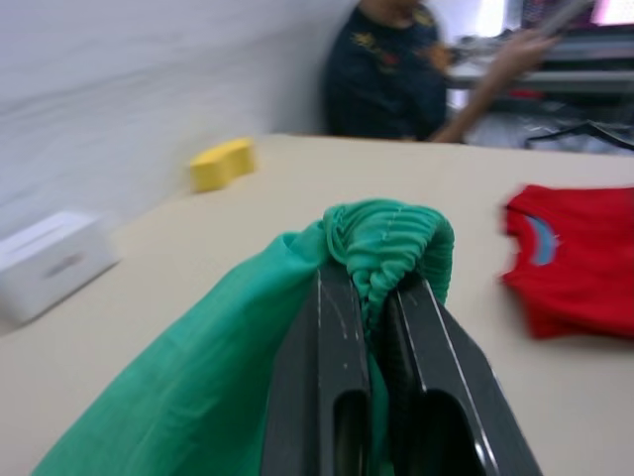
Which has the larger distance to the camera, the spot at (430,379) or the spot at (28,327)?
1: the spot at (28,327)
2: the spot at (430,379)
1
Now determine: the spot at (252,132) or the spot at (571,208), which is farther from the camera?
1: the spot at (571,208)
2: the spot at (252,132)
2
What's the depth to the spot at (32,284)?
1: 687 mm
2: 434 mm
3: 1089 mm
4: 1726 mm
2
